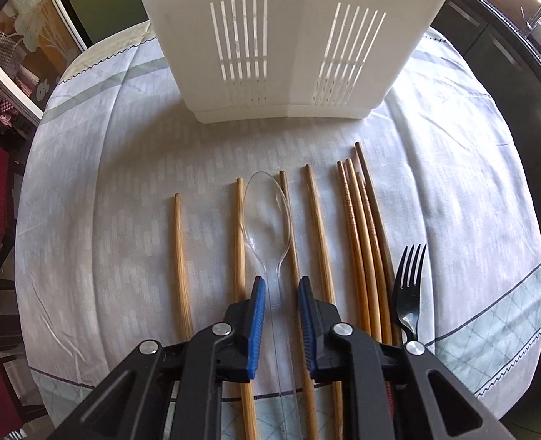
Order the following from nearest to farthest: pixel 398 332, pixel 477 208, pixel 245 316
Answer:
pixel 245 316, pixel 398 332, pixel 477 208

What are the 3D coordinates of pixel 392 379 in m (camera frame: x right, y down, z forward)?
(0.041, 0.055, 0.060)

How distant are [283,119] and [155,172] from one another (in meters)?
0.097

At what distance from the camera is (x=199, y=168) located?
14.9 cm

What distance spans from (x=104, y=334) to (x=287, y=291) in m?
0.133

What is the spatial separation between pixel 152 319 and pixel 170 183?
8.9 centimetres

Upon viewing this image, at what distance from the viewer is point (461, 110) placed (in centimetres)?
17.1

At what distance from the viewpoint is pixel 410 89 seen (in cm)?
17.2

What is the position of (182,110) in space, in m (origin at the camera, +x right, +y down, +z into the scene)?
(-0.069, -0.085, 0.161)

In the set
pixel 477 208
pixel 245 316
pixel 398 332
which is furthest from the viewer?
pixel 477 208

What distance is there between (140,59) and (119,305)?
9.32 inches

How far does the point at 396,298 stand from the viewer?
124 millimetres

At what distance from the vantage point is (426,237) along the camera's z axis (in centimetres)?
13.9

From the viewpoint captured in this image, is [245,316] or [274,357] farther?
[274,357]

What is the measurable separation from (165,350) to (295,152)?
0.441 feet

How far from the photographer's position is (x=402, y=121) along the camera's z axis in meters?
0.161

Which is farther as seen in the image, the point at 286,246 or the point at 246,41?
the point at 286,246

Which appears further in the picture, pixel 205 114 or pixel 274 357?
pixel 205 114

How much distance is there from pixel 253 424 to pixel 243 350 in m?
0.092

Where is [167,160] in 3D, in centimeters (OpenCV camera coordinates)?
(-7.2, -4.2, 15.1)

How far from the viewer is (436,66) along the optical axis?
0.188 metres

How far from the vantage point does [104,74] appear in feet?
0.590

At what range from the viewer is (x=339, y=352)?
0.068 meters
